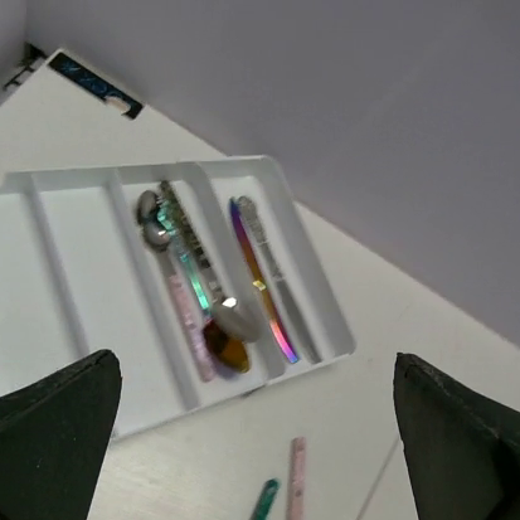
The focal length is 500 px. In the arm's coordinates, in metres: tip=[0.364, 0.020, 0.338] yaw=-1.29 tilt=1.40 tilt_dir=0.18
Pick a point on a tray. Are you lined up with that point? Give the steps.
Tray: at (62, 280)
Going straight down, the gripper lands at: (65, 490)
Offset right in the image ~ -0.039 m
Offset up in the image ~ 0.181 m
Image right, in the arm's axes = (cos(yaw), sin(yaw)) = (cos(-1.29), sin(-1.29)) = (0.277, -0.961)
Image up, in the arm's axes = (-sin(yaw), cos(yaw)) = (0.961, 0.277)
Move = offset right * image right + offset up * image up = -0.039 * (0.277, -0.961) + 0.181 * (0.961, 0.277) = (0.163, 0.088) m
New position = tip + move = (0.364, 0.020) + (0.163, 0.088) = (0.527, 0.108) m
Length of the move = sqrt(0.163**2 + 0.088**2) = 0.185 m
Lined up (within 0.02 m)? 0.185 >= 0.02, so no
